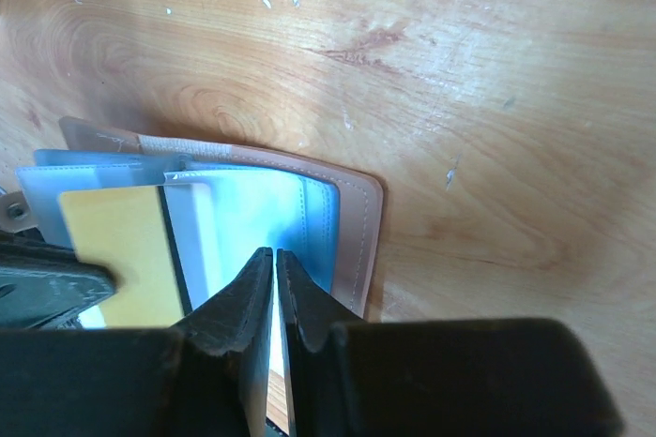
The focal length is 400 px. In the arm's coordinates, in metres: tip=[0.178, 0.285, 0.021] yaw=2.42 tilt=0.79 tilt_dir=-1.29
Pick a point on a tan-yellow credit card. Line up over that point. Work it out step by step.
Tan-yellow credit card: at (114, 217)
Going straight down, the gripper lands at: (285, 244)
Offset right in the image ≈ -0.045 m
Offset up in the image ≈ 0.015 m
Image right, in the arm's axes = (cos(yaw), sin(yaw)) = (cos(2.42), sin(2.42)) = (-0.751, 0.661)
Image up, in the arm's axes = (-sin(yaw), cos(yaw)) = (-0.661, -0.751)
Move = offset right · image right + offset up · image up = -0.045 · (-0.751, 0.661) + 0.015 · (-0.661, -0.751) = (0.024, -0.041) m
Target = tip + move = (0.178, 0.285) + (0.024, -0.041) = (0.202, 0.244) m
Length of the move = √(0.024² + (-0.041)²) = 0.048 m
Lined up to begin with (within 0.02 m)? 0.048 ≥ 0.02, so no
